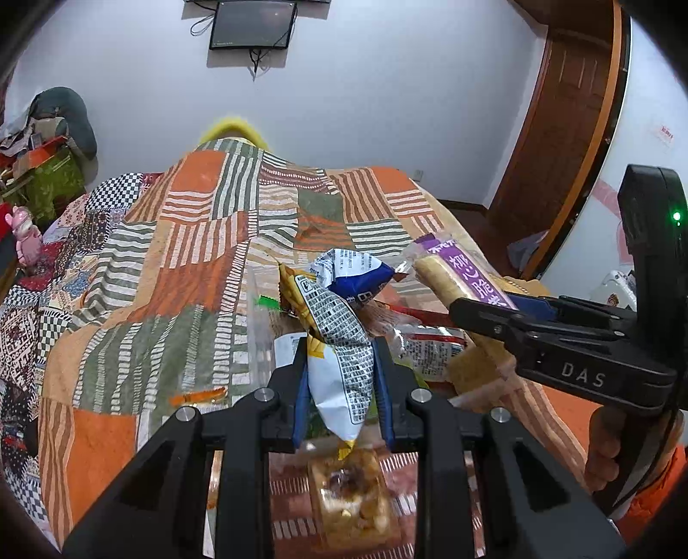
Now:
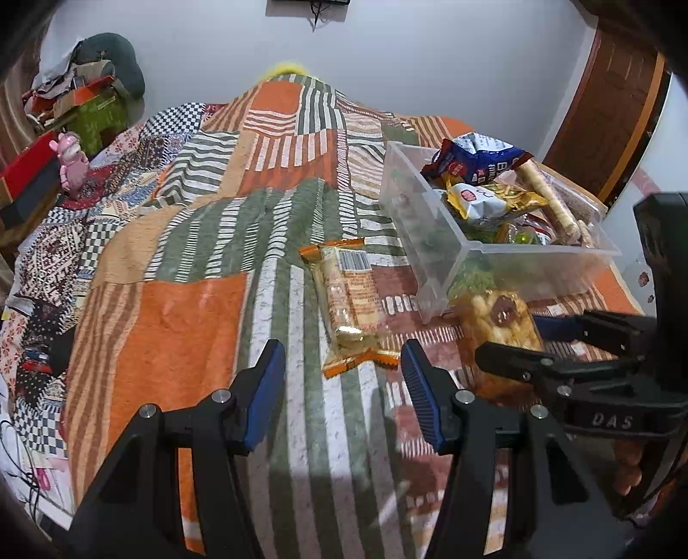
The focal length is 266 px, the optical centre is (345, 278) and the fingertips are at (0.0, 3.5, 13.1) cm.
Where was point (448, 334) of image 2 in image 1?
[302, 484]
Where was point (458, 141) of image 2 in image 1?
[315, 266]
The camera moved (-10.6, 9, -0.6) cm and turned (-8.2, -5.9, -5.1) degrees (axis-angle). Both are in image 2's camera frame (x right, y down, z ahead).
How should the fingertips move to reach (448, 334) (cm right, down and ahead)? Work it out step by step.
In image 1: (302, 484)
Lens distortion: too large to triangulate
Estimated depth ≈ 18.5 cm
Right of the camera ≈ 7.7 cm
Down from the camera ≈ 4.2 cm
From the fingertips = (right, down, depth) - fingertips = (7.7, 4.2, 18.5) - (0.0, 3.5, 13.1) = (7.7, 0.7, 5.4) cm
Is that point where the fingertips would close? no
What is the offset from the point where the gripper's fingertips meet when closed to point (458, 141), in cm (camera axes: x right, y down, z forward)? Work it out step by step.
In image 1: (315, 266)
Lens distortion: too large to triangulate
Estimated depth ≈ 20.7 cm
Right of the camera ≈ 10.5 cm
Down from the camera ≈ -12.8 cm
From the fingertips = (right, down, depth) - fingertips = (10.5, -12.8, 20.7) - (0.0, 3.5, 13.1) = (10.5, -16.3, 7.6) cm
Is that point where the fingertips would close? no
